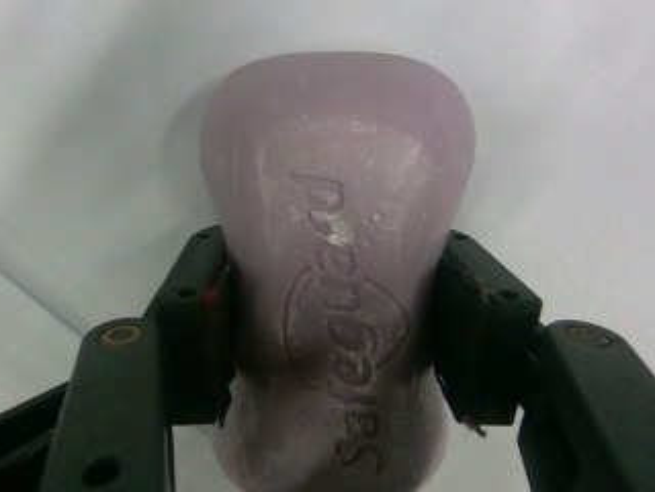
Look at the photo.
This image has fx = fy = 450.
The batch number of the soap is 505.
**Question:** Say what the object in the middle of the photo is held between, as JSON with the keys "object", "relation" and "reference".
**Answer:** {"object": "soap bar", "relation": "between", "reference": "gripper jaws"}

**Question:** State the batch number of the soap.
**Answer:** The batch number of the soap is 505.

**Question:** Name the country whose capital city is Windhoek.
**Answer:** Namibia

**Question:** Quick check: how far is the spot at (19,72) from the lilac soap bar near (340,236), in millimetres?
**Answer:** ~87 mm

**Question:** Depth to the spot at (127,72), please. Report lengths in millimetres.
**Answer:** ~97 mm

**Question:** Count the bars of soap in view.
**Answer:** One bar

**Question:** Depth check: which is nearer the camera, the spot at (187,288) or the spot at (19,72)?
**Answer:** the spot at (187,288)

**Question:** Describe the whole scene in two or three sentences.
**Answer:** A pale purple bar of soap with a narrowed middle and embossed lettering is held between two dark gripper jaws. Behind it is a plain, whitish surface with soft shadows.

